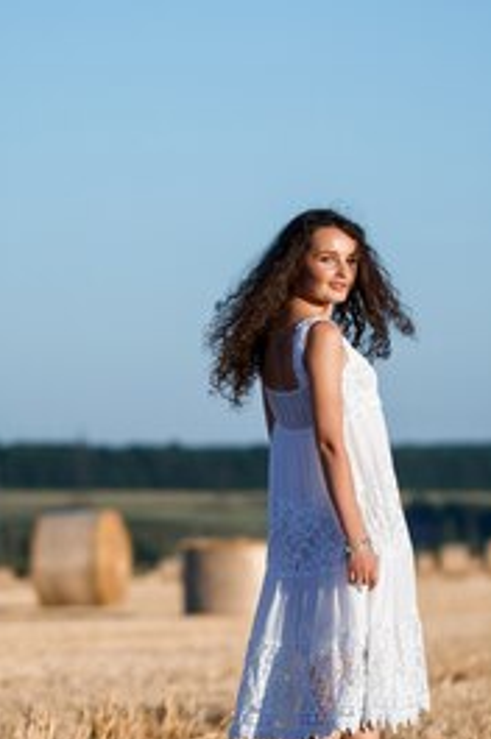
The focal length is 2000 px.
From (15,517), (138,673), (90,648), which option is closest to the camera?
(138,673)

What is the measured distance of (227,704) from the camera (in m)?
10.7

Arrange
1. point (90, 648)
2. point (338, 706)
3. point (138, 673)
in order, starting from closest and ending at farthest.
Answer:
point (338, 706), point (138, 673), point (90, 648)

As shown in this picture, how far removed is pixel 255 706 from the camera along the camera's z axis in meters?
6.37

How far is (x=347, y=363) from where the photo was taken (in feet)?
21.1

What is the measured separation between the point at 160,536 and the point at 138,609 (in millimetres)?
40367

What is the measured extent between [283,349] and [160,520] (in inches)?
2675

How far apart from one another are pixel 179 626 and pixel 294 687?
15768 millimetres

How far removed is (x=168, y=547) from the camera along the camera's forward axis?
60.4 metres

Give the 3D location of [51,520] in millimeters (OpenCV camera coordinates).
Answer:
(-2677, 2082, 27801)

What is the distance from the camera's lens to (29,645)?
1811 centimetres

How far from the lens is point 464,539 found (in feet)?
251

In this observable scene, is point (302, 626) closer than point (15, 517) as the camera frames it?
Yes

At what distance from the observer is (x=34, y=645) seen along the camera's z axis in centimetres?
1812

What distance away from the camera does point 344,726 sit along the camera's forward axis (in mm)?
6135

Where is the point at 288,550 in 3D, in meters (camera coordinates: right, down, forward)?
(0.14, 0.59, 6.48)

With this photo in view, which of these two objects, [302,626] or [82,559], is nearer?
[302,626]

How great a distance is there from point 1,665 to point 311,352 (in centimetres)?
886

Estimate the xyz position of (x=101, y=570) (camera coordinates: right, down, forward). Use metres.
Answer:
(-1.93, 2.70, 27.07)

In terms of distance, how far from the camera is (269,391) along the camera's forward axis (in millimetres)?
6599

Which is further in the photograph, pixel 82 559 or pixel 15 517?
pixel 15 517

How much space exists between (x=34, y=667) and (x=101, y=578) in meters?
12.8

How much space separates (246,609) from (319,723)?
63.2 ft
